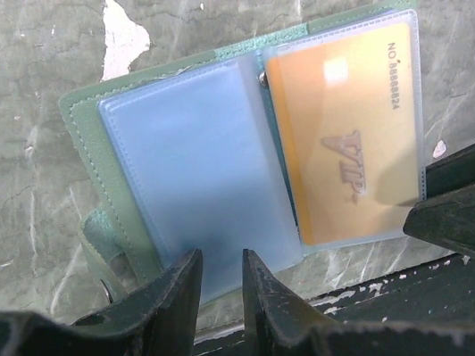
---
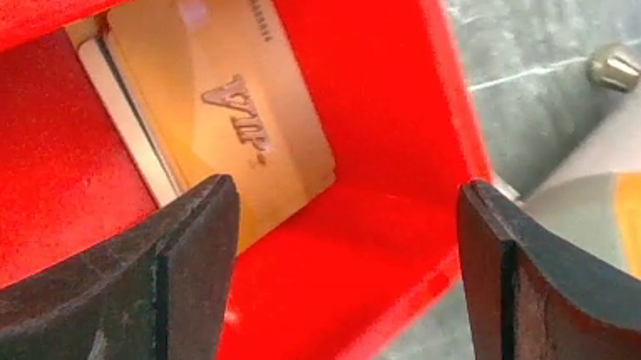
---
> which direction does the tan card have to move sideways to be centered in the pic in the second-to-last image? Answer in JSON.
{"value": "left"}
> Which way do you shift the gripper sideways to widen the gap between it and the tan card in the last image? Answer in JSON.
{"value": "right"}
